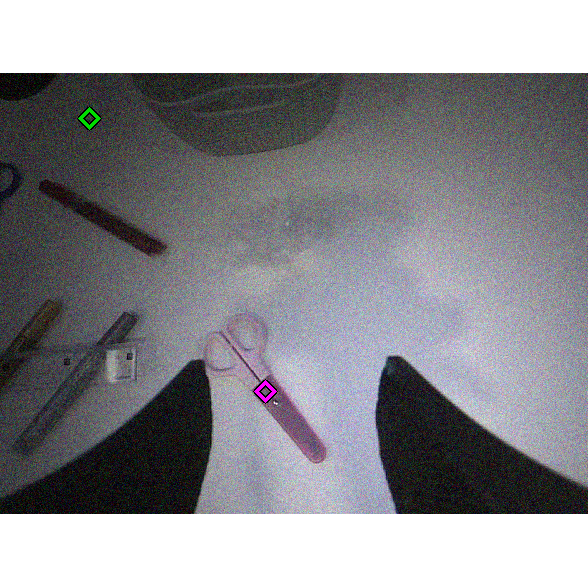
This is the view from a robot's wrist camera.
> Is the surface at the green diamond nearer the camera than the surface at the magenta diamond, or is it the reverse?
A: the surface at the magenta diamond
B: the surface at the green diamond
A
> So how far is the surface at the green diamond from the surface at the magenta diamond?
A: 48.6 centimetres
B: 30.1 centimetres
B
